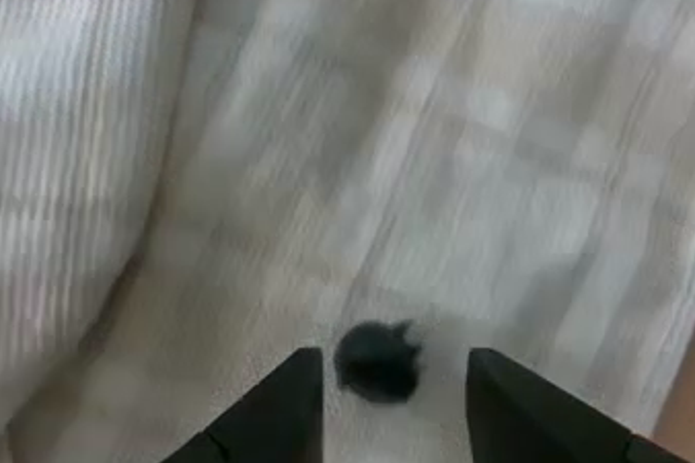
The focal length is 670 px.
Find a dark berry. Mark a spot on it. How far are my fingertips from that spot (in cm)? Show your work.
Where the fingertips would meet: pixel (407, 383), depth ≈ 11.0 cm
Dark berry: pixel (381, 361), depth ≈ 11.7 cm
Ahead = object depth − fingertip depth = 11.7 − 11.0 = 0.7 cm
Right of the fingertips ≈ -0.4 cm
Down from the fingertips ≈ -0.3 cm
Distance = √(ahead² + right² + down²) = √(0.7² + (-0.4)² + (-0.3)²) = 0.9 cm
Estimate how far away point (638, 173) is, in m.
0.13
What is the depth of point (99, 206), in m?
0.10
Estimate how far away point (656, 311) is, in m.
0.13
